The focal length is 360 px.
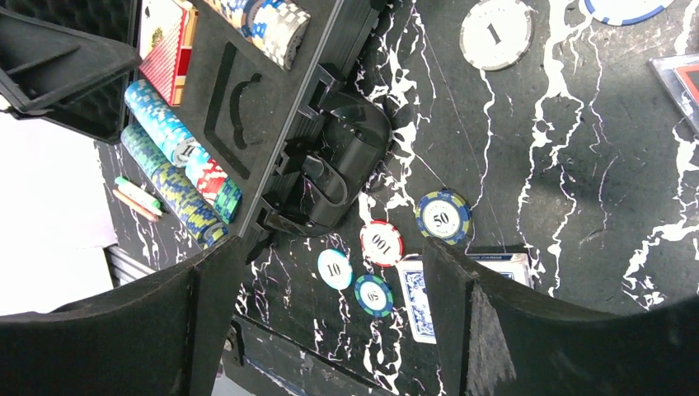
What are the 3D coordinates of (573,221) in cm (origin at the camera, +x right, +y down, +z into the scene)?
(13.2, 1.2, 20.9)

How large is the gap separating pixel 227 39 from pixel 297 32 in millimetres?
80

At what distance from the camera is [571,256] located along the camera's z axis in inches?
8.46

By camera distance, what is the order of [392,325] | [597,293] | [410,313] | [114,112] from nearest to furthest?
[597,293] → [410,313] → [392,325] → [114,112]

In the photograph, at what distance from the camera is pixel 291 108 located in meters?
0.25

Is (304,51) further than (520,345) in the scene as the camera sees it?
Yes

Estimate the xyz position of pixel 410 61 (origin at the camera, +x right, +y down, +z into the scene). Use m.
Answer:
(0.041, -0.096, 0.243)

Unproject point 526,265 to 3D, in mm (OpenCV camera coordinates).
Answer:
(111, 40, 224)

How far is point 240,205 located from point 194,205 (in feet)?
0.21

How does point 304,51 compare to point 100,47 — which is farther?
point 100,47

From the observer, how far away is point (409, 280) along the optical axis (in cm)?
26.9

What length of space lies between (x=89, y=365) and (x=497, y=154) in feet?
0.73

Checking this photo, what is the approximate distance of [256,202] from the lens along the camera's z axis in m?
0.30

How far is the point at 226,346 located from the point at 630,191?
487 millimetres

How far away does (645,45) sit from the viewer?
17.1cm

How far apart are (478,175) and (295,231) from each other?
164 millimetres

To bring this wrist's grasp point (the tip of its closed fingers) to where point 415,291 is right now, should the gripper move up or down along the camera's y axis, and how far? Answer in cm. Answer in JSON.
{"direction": "down", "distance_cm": 5.0}

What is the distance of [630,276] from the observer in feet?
0.65

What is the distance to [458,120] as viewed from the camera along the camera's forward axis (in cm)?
23.4

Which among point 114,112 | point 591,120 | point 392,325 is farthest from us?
point 114,112

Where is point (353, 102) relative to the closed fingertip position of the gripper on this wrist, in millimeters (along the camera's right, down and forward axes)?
(10, -84, 90)

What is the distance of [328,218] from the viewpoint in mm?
301

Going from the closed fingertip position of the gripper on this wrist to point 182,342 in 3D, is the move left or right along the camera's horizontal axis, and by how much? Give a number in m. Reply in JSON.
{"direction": "left", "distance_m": 0.037}

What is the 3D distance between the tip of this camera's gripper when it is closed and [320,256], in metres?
0.20

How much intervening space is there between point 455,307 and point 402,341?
0.23 metres

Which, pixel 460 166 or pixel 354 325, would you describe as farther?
pixel 354 325

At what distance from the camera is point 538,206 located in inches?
8.60
